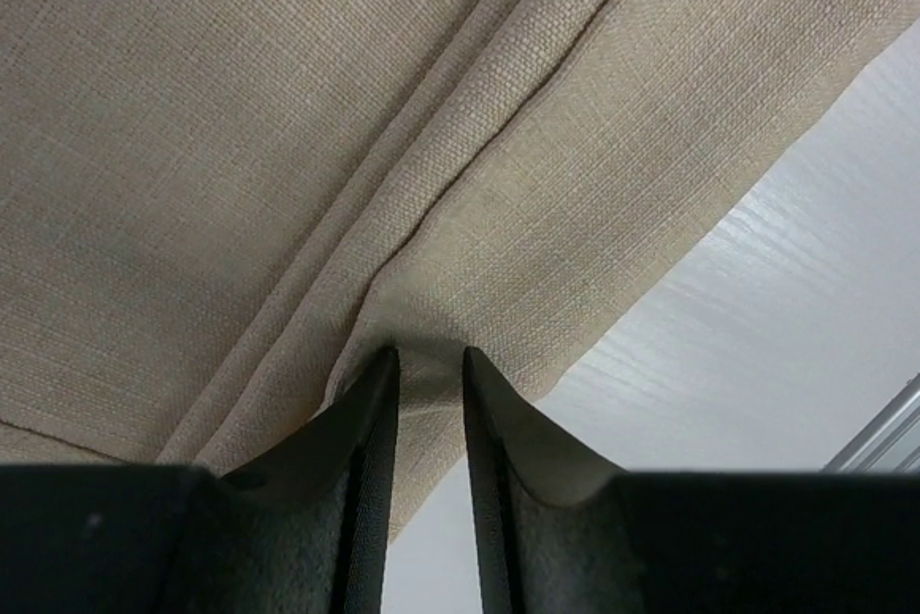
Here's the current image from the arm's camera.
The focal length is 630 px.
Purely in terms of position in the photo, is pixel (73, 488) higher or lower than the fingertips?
lower

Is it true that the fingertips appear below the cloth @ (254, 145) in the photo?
yes

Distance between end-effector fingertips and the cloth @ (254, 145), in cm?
about 6.4cm

